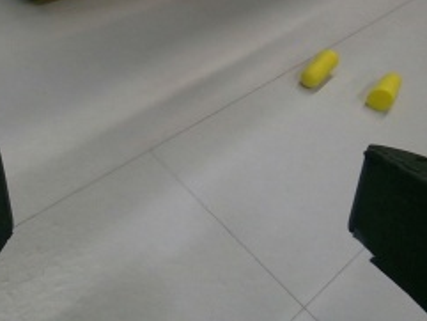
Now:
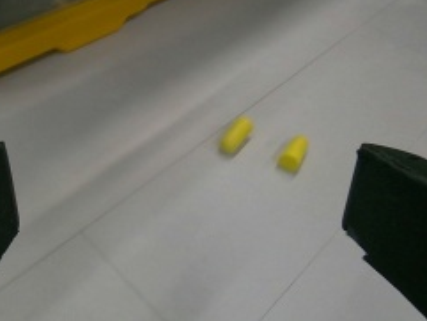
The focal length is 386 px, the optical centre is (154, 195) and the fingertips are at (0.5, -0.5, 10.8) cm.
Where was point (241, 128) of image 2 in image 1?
[325, 63]
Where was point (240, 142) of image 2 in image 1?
[322, 77]
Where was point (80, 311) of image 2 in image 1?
[151, 229]
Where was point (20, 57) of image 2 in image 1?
out of view
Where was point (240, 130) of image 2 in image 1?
[323, 65]
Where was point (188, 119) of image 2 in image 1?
[265, 52]
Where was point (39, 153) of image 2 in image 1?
[104, 74]
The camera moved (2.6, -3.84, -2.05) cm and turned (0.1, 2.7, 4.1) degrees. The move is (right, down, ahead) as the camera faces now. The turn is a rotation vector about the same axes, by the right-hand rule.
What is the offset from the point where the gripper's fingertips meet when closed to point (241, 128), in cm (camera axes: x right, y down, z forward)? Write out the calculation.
In image 1: (325, 63)
Lens distortion: small
Corrected for the turn = (325, 63) rotated by (-0.1, -2.7, -4.1) degrees = (294, 55)
Shift in y = 55 - 128 = -73 px
Pixels from centre = 55 - 195 = -140 px
Depth = (focal length * move down - pixels from centre * move ahead) / shift = (386 * (-3.84) - (-140) * (-2.05)) / (-73) = (-1482.24 - 287) / (-73) = -1769.24 / (-73) = 24.2 cm
Right of the camera = (x - centre x) * depth / focal length = (241 - 154) * 24.2 / 386 = 5.5 cm
Down from the camera = (y - centre y) * depth / focal length = (128 - 195) * 24.2 / 386 = -4.2 cm
Offset = (right, down, depth) - fingertips = (5.5, -4.2, 24.2) - (0.5, -0.5, 10.8) = (5.0, -3.7, 13.4) cm
Between the fingers? no
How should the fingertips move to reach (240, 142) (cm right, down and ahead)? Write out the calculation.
In image 1: (322, 77)
Lens distortion: small
Corrected for the turn = (322, 77) rotated by (-0.1, -2.7, -4.1) degrees = (292, 69)
Shift in y = 69 - 142 = -73 px
Pixels from centre = 69 - 195 = -126 px
Depth = (focal length * move down - pixels from centre * move ahead) / shift = (386 * (-3.84) - (-126) * (-2.05)) / (-73) = (-1482.24 - 258.3) / (-73) = -1740.54 / (-73) = 23.8 cm
Right of the camera = (x - centre x) * depth / focal length = (240 - 154) * 23.8 / 386 = 5.3 cm
Down from the camera = (y - centre y) * depth / focal length = (142 - 195) * 23.8 / 386 = -3.3 cm
Offset = (right, down, depth) - fingertips = (5.3, -3.3, 23.8) - (0.5, -0.5, 10.8) = (4.8, -2.8, 13.0) cm
Between the fingers? no
